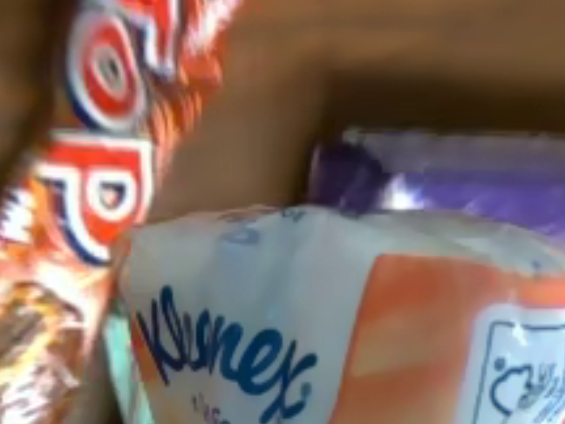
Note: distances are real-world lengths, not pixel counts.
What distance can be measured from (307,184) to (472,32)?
0.078m

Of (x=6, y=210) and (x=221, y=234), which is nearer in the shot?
(x=221, y=234)

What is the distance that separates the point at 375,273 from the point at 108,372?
0.646 ft

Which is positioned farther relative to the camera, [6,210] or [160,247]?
[6,210]

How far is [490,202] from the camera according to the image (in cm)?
23.0

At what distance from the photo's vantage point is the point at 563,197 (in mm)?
238

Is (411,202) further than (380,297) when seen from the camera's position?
Yes

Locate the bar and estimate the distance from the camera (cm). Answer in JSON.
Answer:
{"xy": [69, 205], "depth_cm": 22.4}

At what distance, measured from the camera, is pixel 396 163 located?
0.229 meters

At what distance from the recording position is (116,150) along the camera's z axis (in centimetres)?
22.7

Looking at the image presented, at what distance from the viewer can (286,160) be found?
26.8cm

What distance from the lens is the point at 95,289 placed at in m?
0.228

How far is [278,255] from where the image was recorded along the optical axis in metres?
0.072

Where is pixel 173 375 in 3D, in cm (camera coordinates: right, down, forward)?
(-1.0, 1.5, 7.8)

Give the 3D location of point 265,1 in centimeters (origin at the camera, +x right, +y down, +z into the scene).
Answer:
(-0.4, -6.2, 26.5)

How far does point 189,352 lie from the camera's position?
0.075 meters

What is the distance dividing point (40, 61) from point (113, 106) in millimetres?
30

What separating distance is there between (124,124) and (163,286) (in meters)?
0.155
